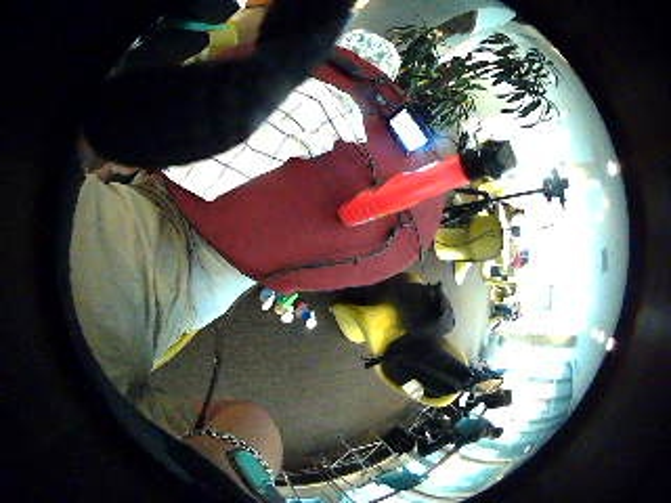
<question>Now find how far the surface at (321,267) is from the surface at (275,271). I need it in centimetres.</question>
<answer>8 cm</answer>
<question>Estimate depth: the surface at (336,283). I need it in centimetres.</question>
<answer>31 cm</answer>
<question>Can you tell how far the surface at (321,267) is from the camera, in centimetres?</question>
<answer>29 cm</answer>
<question>How far back from the lens is the surface at (275,271), in centimetres?</question>
<answer>26 cm</answer>
<question>how far is the surface at (405,221) from the surface at (334,263) in real life
I need it in centimetres.</question>
<answer>21 cm</answer>
<question>depth from camera for the surface at (361,279)
I need it in centimetres.</question>
<answer>33 cm</answer>
<question>Please verify whether the lens is less than 80 cm from the surface at (405,221). Write 1 for yes and 0 for no.</question>
<answer>1</answer>
<question>How far is the surface at (336,283) to the surface at (361,279), in centimetres?</question>
<answer>6 cm</answer>
